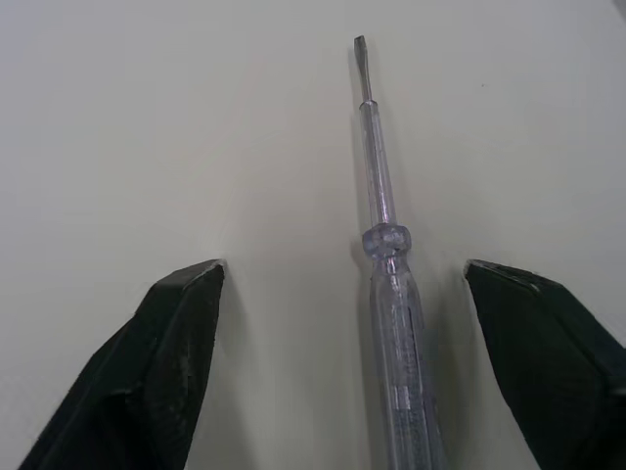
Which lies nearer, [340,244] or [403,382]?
[403,382]

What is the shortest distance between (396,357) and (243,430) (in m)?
0.04

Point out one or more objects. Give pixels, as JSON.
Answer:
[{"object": "small clear-handled screwdriver", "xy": [386, 274]}]

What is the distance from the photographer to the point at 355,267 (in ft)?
0.34

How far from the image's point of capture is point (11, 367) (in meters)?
0.09

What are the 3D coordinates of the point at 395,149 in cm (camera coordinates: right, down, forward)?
(2.3, -2.5, 11.2)

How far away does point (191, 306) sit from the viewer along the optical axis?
0.08 meters

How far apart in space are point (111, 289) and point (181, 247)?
0.79 inches

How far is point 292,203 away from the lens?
0.350ft

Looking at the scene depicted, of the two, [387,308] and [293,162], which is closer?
[387,308]

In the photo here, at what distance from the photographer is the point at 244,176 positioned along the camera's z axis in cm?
10.8

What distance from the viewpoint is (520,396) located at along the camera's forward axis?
0.08m

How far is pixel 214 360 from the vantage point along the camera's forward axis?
96 millimetres

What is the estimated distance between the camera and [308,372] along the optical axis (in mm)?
95

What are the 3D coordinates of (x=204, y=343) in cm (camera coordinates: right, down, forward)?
(-2.4, 2.4, 8.5)

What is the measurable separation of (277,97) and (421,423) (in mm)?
94

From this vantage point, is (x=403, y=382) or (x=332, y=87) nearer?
(x=403, y=382)

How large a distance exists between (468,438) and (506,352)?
0.087 feet
